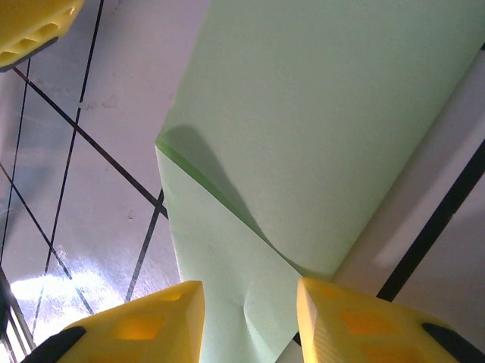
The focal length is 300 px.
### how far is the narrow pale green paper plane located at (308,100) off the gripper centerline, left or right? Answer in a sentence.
The off-center distance of the narrow pale green paper plane located at (308,100) from the gripper centerline is 1.9 centimetres right.

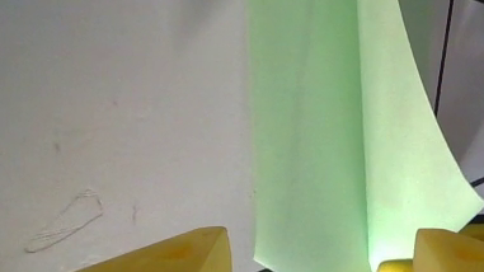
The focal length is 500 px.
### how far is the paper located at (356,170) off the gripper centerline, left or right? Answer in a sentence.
The off-center distance of the paper located at (356,170) from the gripper centerline is 1.4 centimetres right.

